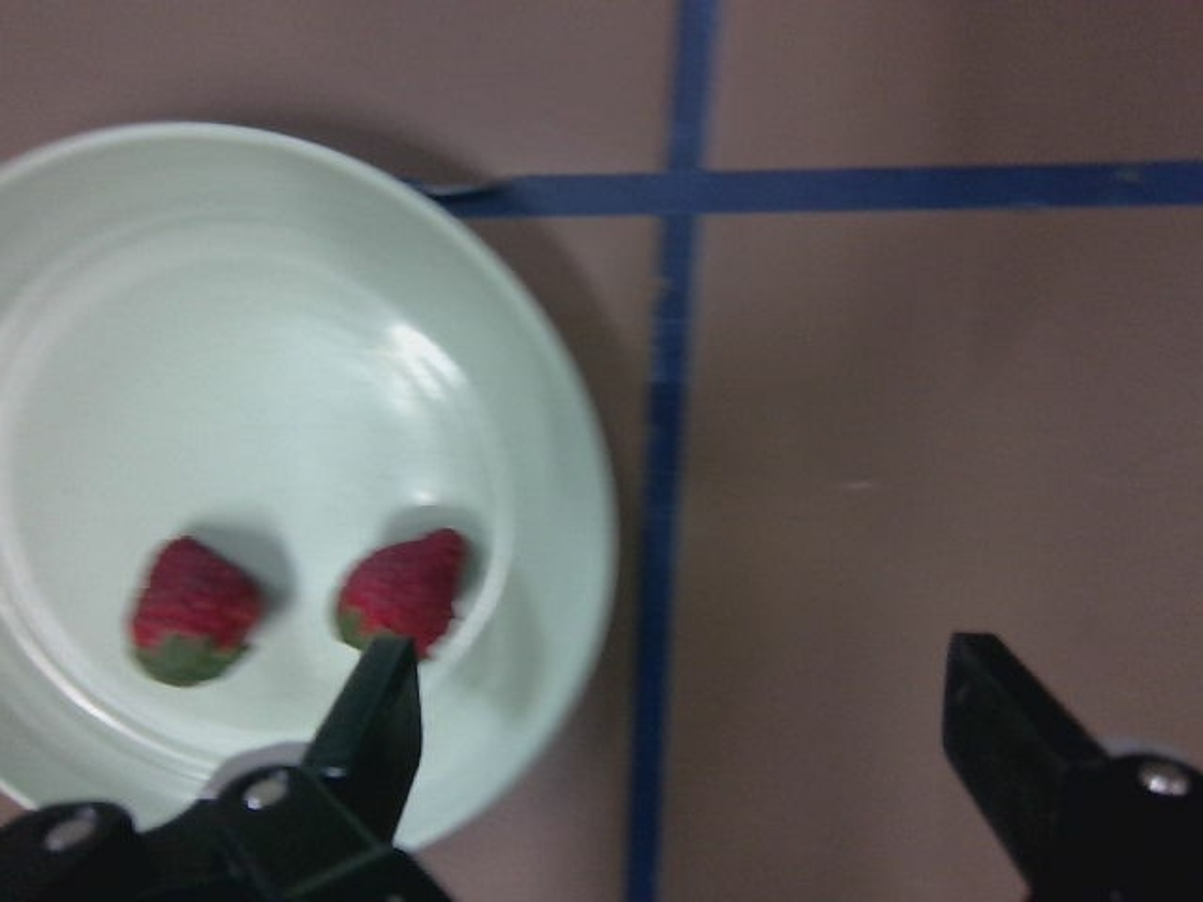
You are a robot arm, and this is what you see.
Q: In a left-right mirrored copy of this photo, which side shows the plate near x=269, y=357, left or right?
A: right
Q: To get the plate near x=269, y=357 out of the picture by the longest sideways route, do I slide it left or right?
A: right
